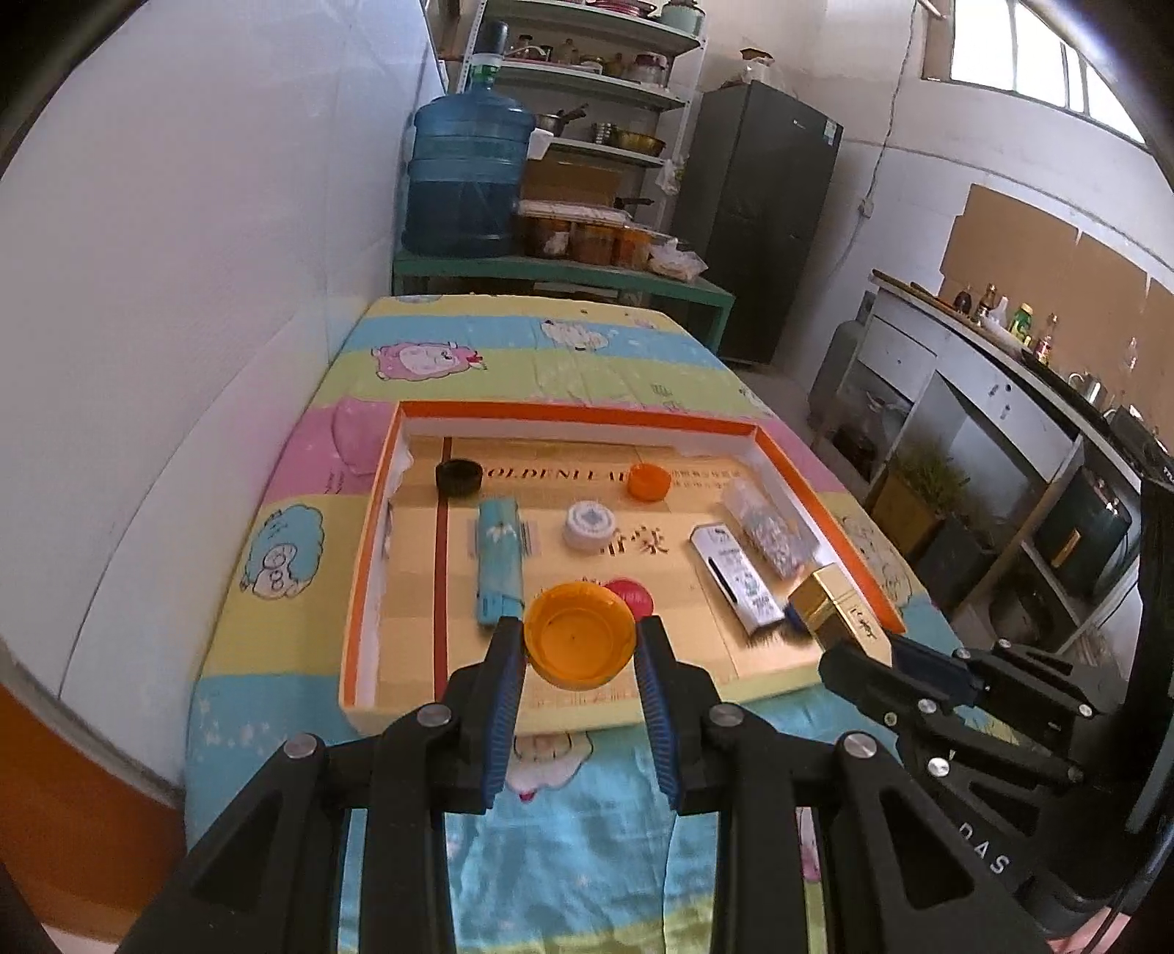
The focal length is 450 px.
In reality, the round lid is 2.9 cm wide.
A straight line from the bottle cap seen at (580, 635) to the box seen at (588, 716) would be 6.4 cm long.
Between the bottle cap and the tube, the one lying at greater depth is the tube.
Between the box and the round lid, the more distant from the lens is the round lid.
